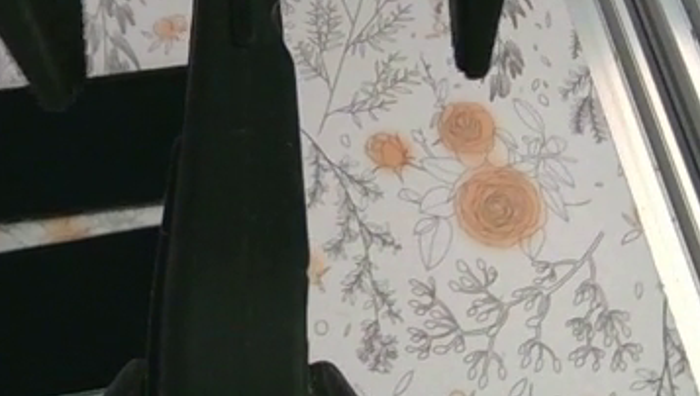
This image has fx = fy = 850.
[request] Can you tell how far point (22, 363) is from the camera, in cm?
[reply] 37.3 centimetres
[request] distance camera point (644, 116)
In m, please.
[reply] 0.427 metres
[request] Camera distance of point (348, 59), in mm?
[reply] 433 millimetres
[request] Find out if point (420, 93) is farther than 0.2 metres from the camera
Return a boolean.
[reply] true
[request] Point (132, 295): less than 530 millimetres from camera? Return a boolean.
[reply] true
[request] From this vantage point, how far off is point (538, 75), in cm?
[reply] 43.2 centimetres
